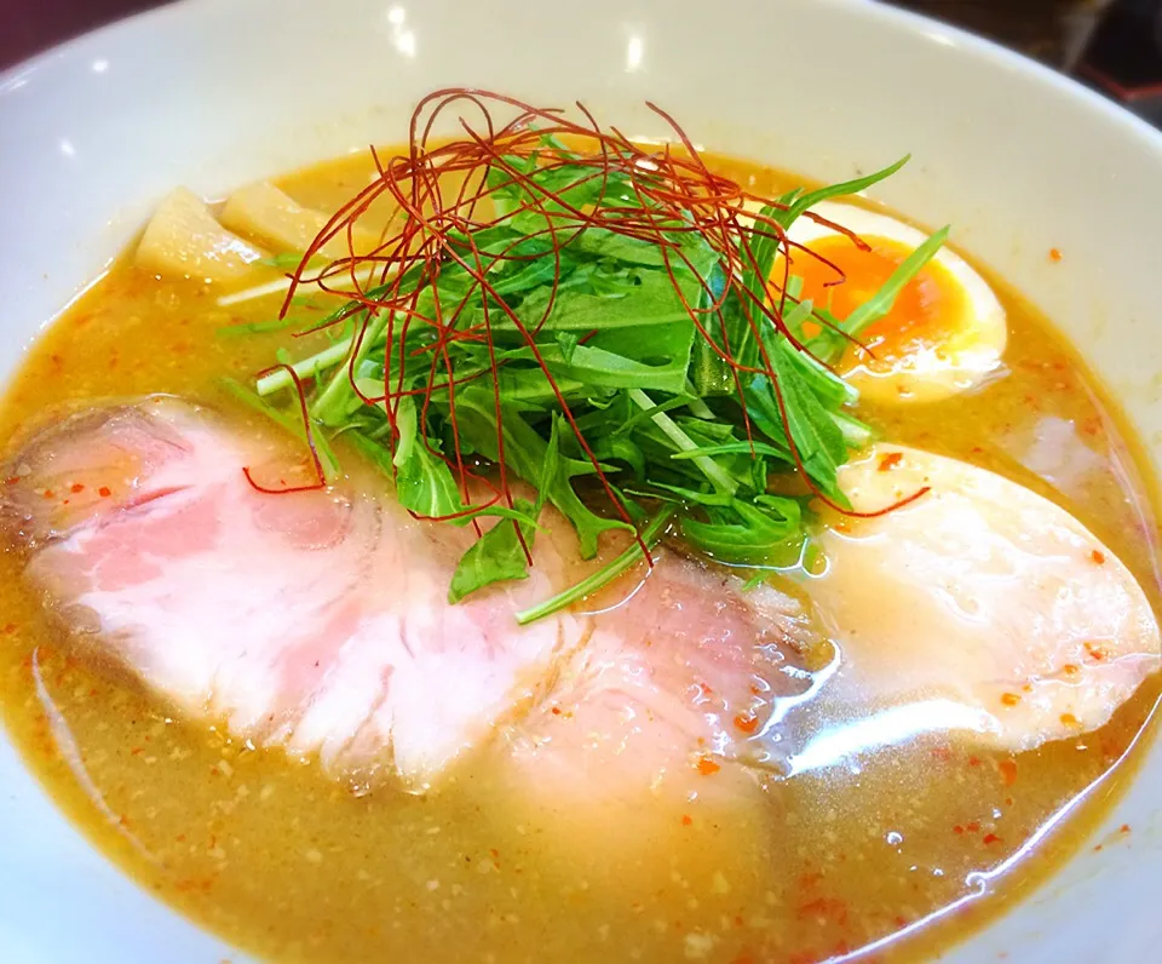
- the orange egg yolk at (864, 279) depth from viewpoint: 23.9cm
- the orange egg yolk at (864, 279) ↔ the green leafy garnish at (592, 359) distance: 6.5cm
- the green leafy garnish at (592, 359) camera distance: 19.9cm
